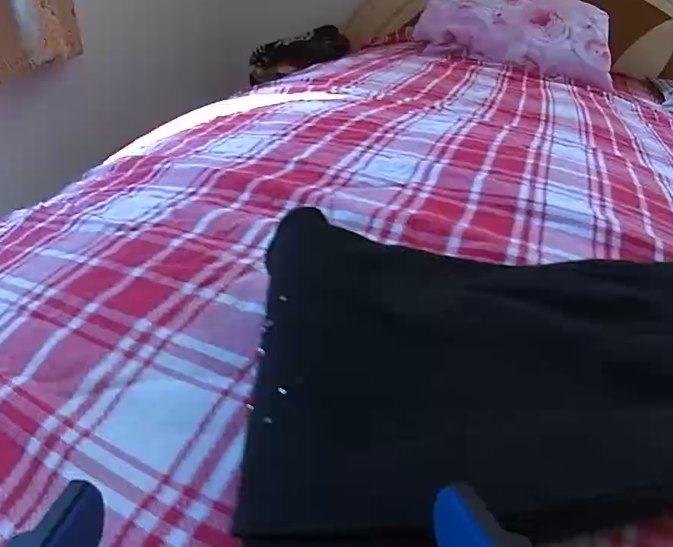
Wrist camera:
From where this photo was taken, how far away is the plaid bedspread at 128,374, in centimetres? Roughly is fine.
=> about 20 cm
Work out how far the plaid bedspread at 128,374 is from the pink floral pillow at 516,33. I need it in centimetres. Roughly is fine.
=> about 126 cm
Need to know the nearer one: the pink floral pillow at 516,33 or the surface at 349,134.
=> the surface at 349,134
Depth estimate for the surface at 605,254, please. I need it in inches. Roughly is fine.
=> about 13 in
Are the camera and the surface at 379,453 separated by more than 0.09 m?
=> yep
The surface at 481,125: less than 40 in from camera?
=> yep
